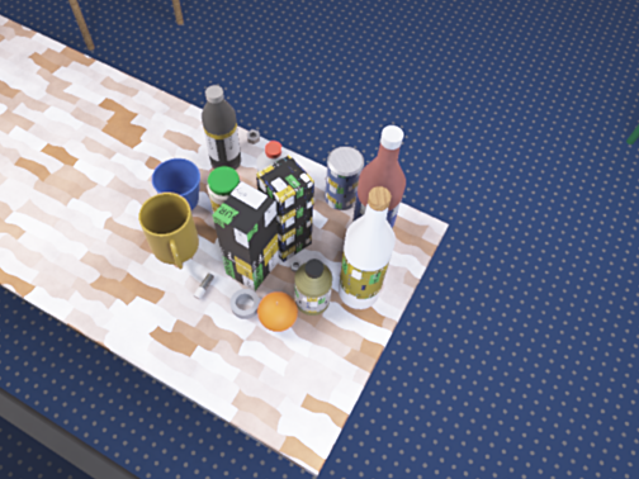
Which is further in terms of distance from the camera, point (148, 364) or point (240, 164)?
point (240, 164)

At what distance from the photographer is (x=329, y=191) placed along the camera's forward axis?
110.1cm

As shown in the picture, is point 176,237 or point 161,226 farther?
point 161,226

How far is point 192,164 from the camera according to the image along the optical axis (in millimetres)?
1090

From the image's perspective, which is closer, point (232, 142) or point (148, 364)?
point (148, 364)

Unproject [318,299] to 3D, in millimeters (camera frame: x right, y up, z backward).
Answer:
(-1, -100, -968)

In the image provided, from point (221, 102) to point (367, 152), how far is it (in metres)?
1.175

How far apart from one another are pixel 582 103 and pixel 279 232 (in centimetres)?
180.5

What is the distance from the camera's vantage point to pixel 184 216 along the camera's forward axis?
1.070 m

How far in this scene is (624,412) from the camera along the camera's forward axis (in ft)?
5.581

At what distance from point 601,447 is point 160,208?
140.0 cm

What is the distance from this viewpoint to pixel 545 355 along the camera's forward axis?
5.841ft

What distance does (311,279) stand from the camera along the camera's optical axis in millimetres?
937

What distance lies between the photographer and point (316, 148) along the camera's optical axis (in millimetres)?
2150

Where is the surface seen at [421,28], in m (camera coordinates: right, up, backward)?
(0.437, 0.905, -2.497)

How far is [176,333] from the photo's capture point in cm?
99.9

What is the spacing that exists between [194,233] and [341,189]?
0.279m
